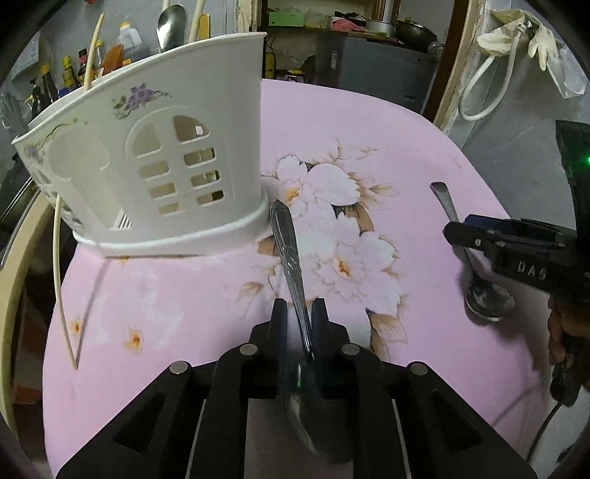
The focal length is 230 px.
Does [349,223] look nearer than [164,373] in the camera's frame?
No

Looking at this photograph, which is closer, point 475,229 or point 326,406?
point 326,406

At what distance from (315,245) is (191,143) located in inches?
3.99

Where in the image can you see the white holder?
[155,162]

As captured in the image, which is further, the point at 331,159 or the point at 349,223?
the point at 331,159

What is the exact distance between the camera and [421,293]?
14.0cm

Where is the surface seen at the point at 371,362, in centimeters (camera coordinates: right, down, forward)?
(2.7, 4.1, 7.0)

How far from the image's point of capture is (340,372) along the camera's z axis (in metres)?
0.07

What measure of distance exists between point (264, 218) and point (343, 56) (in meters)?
0.99

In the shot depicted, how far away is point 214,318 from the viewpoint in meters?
0.12

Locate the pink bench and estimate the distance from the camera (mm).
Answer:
(387, 147), 240 mm

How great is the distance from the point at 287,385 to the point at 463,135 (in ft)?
3.24

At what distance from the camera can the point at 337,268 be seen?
0.477 ft

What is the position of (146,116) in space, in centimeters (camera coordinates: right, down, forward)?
(-6.0, -5.3, 6.5)

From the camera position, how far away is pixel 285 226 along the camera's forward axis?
6.06 inches

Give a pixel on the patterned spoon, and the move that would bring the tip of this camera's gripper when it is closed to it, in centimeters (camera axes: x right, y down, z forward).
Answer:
(291, 258), offset (-0.3, -2.9, 1.2)

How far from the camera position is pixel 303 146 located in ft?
0.72

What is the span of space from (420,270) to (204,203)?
15.3cm

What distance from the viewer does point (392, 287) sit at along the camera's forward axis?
0.14m

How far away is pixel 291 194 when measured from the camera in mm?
181
